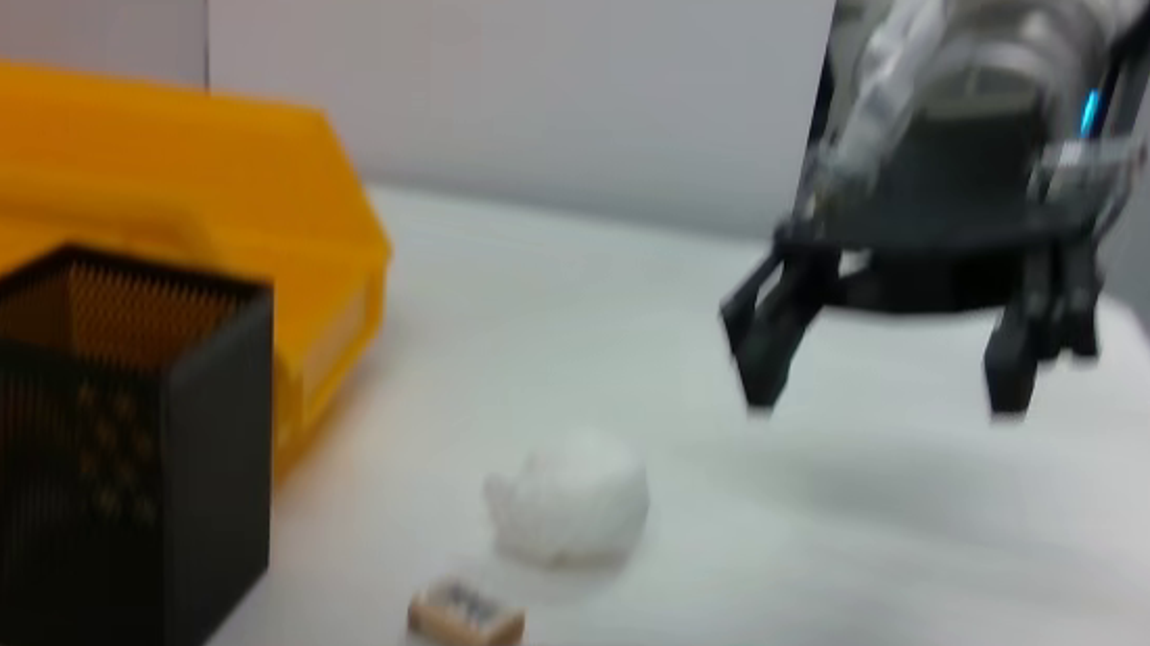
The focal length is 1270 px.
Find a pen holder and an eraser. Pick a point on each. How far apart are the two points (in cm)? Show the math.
Pen holder: pixel (101, 381), depth ≈ 33.8 cm
Eraser: pixel (454, 613), depth ≈ 40.4 cm
Gap in the image plane ≈ 11.6 cm
Depth gap = 40.4 - 33.8 = 6.6 cm
Total distance = √(gap in the image plane² + depth gap²) = √(11.6² + 6.6²) = 13.3 cm
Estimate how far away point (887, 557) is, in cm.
48.7
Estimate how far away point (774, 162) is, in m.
0.842
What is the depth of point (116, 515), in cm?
35.7
